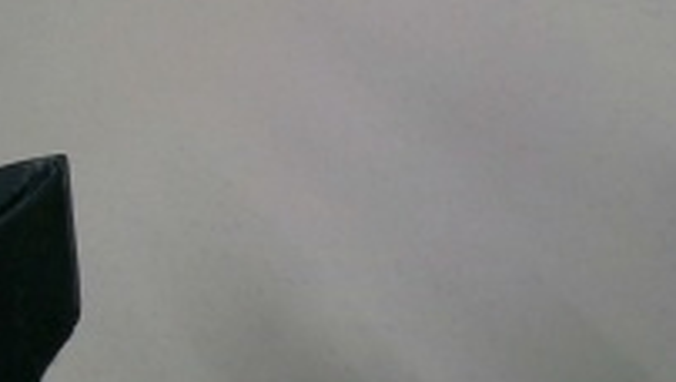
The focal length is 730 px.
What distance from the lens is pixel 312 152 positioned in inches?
6.29

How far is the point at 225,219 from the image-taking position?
0.155 meters

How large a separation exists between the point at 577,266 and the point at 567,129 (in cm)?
3.1

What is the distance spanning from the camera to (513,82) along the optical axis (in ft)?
0.524

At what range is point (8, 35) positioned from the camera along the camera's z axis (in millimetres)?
200

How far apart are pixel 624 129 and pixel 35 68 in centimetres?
14.6

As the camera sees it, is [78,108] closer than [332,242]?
No

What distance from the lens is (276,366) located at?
137mm

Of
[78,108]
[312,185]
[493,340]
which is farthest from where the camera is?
[78,108]

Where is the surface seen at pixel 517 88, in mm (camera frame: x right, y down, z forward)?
(40, -23, 158)

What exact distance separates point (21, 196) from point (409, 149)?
0.321ft

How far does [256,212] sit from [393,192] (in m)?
0.029

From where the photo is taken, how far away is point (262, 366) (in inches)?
5.39

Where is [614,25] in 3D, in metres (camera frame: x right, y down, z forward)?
(0.063, -0.038, 0.162)

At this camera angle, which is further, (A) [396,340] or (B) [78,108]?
(B) [78,108]

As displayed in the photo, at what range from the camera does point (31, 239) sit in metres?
0.069

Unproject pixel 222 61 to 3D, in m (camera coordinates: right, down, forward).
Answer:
(-0.029, -0.032, 0.180)

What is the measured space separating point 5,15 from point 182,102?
71 millimetres

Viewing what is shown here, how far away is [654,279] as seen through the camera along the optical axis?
0.131m

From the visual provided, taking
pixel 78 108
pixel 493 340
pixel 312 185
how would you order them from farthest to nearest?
pixel 78 108 > pixel 312 185 > pixel 493 340

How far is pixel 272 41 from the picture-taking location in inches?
7.07
